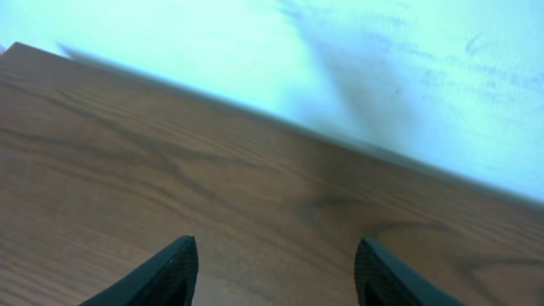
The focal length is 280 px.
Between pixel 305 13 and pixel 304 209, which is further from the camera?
pixel 304 209

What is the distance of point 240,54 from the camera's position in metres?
0.358

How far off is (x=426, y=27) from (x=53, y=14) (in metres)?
0.514

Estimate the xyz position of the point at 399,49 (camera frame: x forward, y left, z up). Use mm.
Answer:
(273, -125, 104)

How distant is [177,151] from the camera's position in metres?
0.372

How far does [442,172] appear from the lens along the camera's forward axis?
1.275ft

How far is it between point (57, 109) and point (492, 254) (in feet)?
1.996

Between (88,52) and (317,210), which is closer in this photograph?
(317,210)

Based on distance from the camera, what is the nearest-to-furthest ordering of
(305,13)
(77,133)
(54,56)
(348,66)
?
(305,13)
(348,66)
(77,133)
(54,56)

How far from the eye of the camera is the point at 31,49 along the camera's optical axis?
0.442 meters

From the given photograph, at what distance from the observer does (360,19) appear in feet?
0.864

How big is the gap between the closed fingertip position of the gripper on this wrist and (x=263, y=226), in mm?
245

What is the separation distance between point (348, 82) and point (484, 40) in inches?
5.27

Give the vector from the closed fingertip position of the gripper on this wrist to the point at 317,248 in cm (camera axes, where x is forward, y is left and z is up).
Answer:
(22.9, -5.2, -7.8)

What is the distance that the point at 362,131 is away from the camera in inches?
15.41

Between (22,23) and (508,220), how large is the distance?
2.625 ft

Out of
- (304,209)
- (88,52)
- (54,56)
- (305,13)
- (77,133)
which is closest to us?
(305,13)

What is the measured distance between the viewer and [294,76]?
35.6 centimetres

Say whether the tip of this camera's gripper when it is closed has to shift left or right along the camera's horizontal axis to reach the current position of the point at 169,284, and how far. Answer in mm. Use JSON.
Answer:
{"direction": "left", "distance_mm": 28}

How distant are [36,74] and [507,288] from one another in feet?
2.294

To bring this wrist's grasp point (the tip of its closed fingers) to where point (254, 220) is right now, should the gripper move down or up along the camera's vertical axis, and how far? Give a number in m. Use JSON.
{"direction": "down", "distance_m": 0.047}

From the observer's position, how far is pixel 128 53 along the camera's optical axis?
0.435m

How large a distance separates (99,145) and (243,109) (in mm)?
203

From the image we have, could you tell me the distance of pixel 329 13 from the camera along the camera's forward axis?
27.0cm

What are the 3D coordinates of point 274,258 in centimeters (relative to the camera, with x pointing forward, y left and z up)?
(31.8, -0.1, -12.1)

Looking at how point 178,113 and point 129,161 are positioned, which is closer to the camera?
point 129,161

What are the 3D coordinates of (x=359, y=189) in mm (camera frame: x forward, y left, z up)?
(358, -111, -47)
